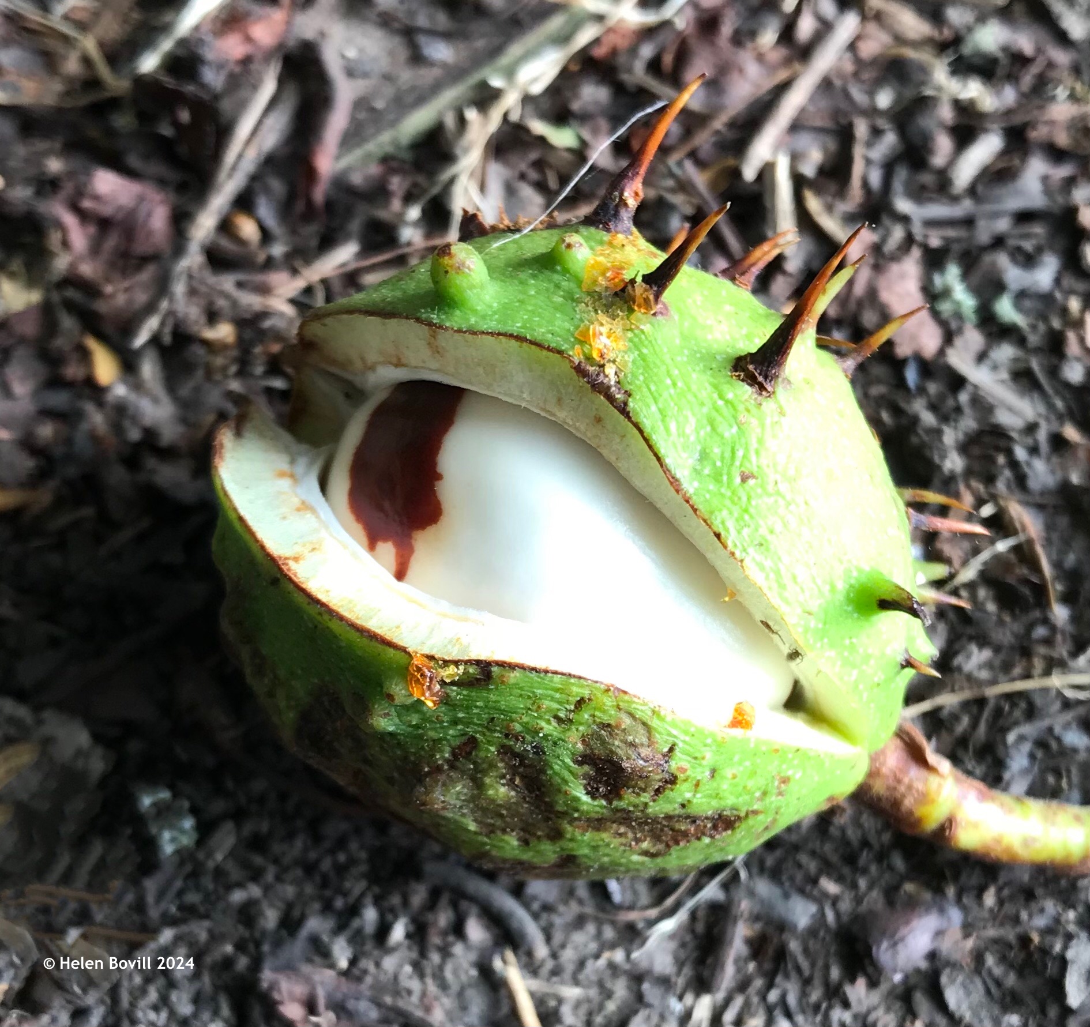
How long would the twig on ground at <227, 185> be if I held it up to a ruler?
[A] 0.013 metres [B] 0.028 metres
[B] 0.028 metres
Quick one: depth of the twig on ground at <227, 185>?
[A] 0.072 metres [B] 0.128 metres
[B] 0.128 metres
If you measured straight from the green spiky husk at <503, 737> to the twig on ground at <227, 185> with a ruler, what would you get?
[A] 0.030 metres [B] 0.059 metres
[B] 0.059 metres
